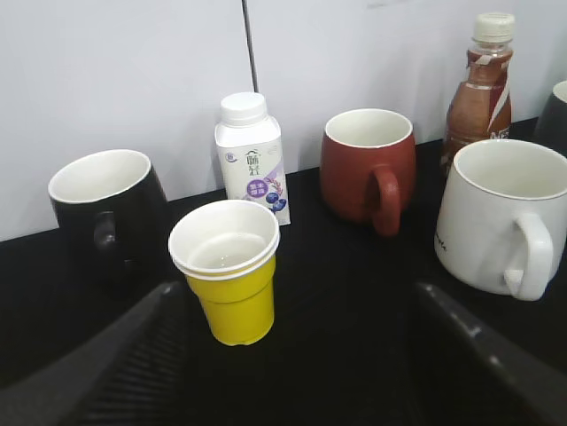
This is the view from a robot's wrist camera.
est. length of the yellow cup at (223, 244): 97 millimeters
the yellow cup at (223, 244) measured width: 57 millimeters
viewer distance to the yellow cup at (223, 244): 303 millimeters
